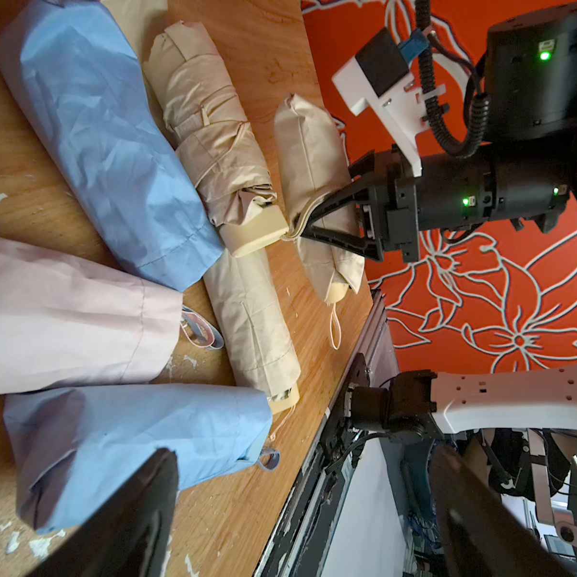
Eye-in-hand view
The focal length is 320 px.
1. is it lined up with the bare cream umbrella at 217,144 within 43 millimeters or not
No.
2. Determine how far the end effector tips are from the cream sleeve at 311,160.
My estimate: 22.1 centimeters.
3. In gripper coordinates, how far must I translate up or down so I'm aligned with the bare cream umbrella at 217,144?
Shift 6.0 centimeters up.
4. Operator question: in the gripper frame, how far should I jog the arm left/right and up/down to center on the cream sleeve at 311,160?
Move the gripper 0.7 centimeters right and 5.0 centimeters up.
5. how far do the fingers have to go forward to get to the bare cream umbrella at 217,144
22.0 centimeters in the pointing direction.
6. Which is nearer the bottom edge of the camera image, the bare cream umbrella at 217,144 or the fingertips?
The fingertips are nearer the bottom of the camera image than the bare cream umbrella at 217,144.
